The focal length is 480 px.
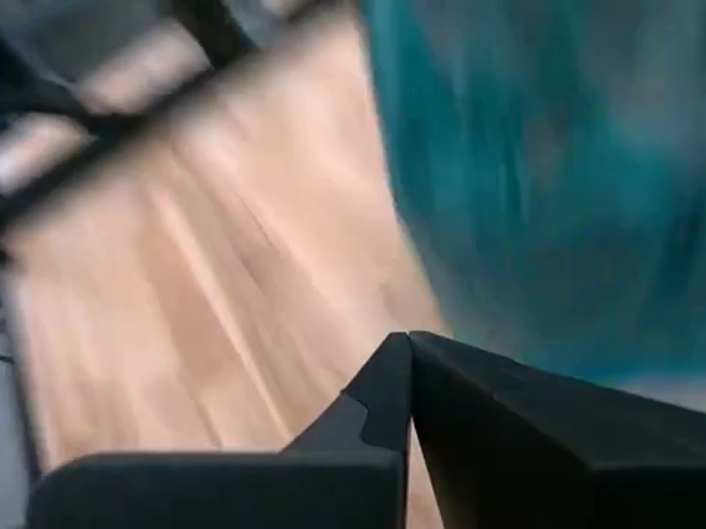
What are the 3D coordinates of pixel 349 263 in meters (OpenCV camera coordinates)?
(-0.003, -0.001, 0.389)

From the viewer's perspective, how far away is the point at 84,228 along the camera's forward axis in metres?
0.501

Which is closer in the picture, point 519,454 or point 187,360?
point 519,454

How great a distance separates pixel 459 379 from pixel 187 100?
568 millimetres

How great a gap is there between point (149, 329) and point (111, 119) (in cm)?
27.9

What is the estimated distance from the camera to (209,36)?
536 millimetres

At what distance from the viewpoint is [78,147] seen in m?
0.553

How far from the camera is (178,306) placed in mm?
417

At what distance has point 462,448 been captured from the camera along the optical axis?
0.073 meters

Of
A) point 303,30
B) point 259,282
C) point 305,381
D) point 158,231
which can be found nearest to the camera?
point 305,381

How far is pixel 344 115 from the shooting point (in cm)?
47.2

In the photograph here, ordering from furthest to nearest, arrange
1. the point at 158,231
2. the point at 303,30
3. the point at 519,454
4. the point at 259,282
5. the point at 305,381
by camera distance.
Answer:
the point at 303,30 > the point at 158,231 > the point at 259,282 > the point at 305,381 > the point at 519,454

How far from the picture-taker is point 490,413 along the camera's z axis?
0.063 meters

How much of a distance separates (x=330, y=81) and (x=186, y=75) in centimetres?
17.6

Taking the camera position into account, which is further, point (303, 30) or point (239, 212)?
point (303, 30)

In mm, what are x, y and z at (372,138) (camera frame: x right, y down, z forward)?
(19, -118, 447)

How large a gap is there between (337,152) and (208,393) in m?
0.243

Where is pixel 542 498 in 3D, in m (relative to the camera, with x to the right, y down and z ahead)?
(0.021, 0.026, 0.051)

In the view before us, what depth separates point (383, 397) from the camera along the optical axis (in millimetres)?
71

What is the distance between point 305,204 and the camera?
1.421 ft

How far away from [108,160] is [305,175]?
255 millimetres

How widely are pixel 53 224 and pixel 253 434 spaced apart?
0.351m

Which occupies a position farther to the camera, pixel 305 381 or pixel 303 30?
pixel 303 30
